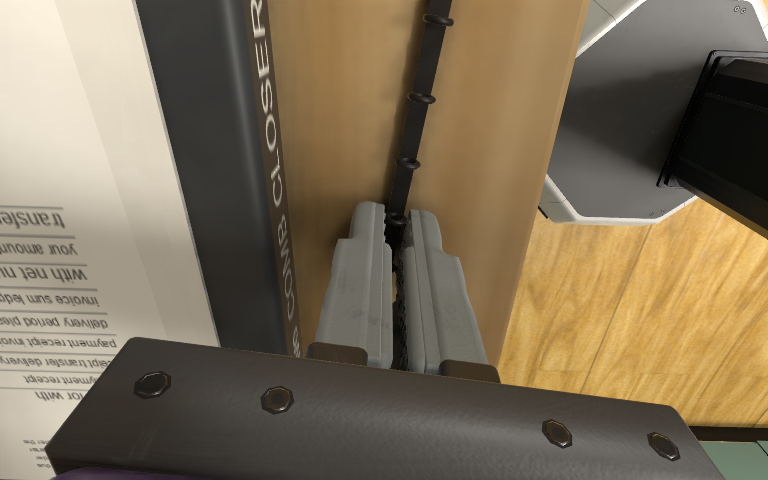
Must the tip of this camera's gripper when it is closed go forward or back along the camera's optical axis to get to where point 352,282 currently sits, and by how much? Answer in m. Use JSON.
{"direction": "back", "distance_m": 0.052}

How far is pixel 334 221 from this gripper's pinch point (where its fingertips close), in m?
0.023

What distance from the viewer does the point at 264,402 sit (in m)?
0.057

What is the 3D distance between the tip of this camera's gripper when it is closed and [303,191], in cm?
3.7

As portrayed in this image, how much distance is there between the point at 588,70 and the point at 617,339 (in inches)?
39.86

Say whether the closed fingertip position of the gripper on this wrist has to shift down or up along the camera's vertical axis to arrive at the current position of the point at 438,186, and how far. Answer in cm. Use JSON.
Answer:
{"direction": "up", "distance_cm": 1.9}

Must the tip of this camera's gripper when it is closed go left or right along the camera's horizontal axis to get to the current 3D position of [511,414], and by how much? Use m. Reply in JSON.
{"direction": "right", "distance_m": 0.018}

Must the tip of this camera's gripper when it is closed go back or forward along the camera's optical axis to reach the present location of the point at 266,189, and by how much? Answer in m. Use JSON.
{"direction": "back", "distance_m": 0.038}

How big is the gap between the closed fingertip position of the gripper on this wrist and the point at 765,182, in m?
0.704

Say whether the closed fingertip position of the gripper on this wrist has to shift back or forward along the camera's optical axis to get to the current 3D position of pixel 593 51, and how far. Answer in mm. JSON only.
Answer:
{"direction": "forward", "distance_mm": 522}

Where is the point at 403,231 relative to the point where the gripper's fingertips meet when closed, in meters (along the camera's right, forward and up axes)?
(0.005, 0.004, 0.003)

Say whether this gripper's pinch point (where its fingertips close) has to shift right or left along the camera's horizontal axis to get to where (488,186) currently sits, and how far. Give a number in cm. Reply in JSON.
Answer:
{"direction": "right", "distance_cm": 3.6}

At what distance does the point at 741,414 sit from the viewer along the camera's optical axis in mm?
1542

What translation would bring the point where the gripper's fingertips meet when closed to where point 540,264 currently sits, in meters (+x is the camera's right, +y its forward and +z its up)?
(0.469, 1.043, -0.075)

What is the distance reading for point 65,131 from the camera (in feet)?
0.334

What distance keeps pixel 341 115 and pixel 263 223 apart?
0.046 meters

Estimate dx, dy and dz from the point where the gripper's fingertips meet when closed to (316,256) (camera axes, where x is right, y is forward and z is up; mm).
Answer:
(-30, 11, -8)

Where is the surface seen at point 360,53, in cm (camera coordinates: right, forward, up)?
(-0.7, 12.5, 5.9)

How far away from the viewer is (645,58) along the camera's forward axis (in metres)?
0.680

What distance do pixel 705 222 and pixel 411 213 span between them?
1.326 meters
